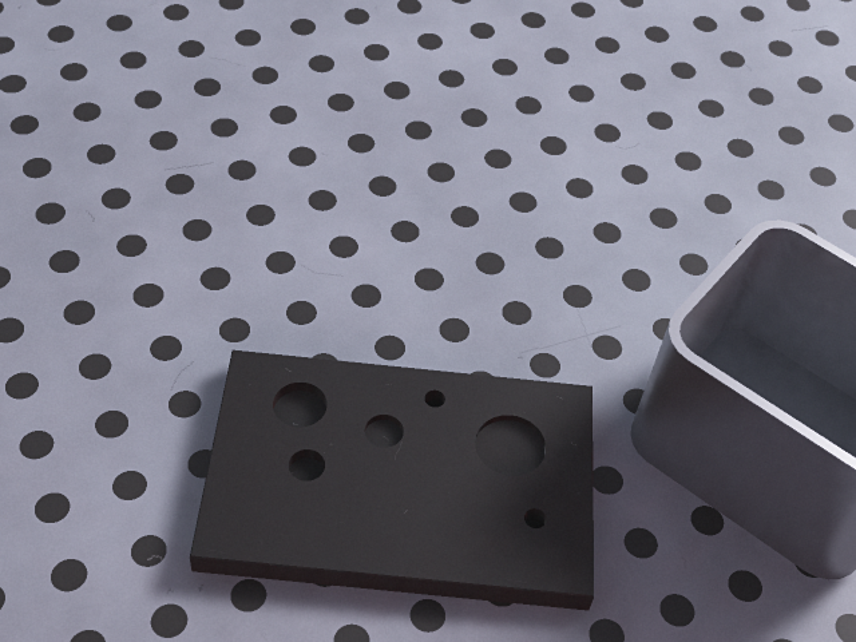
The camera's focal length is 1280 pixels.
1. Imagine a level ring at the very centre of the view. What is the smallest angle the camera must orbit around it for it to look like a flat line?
52 degrees
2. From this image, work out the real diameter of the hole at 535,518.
0.8 centimetres
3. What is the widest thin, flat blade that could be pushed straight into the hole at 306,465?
1.4 centimetres
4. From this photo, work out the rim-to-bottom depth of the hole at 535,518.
0.9 centimetres
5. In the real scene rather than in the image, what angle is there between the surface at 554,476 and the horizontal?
0 degrees
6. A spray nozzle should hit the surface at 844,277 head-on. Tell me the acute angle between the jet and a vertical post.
90 degrees
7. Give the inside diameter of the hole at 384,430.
1.5 centimetres
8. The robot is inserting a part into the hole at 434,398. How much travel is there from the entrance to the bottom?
0.8 centimetres
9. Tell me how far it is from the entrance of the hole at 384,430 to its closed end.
0.4 centimetres
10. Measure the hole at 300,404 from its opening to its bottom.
0.6 centimetres
